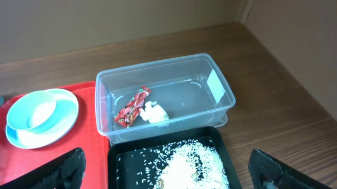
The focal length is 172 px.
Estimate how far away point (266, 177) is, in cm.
7.9
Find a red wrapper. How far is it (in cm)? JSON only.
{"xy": [131, 108], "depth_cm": 47.3}
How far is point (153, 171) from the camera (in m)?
0.396
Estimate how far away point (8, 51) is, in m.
0.584
